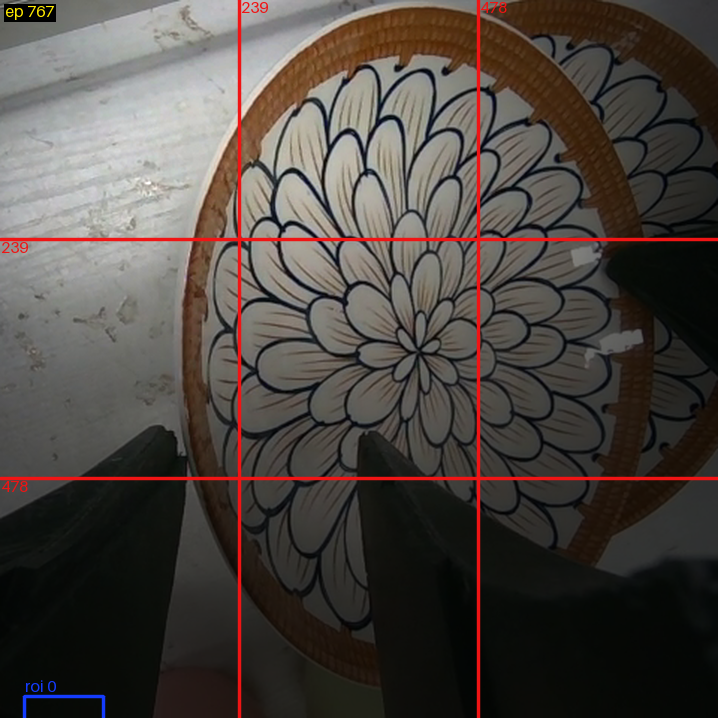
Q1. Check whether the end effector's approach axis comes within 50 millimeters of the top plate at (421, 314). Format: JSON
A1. {"result": false}

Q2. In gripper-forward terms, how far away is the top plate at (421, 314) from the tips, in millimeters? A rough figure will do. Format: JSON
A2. {"result_mm": 74}

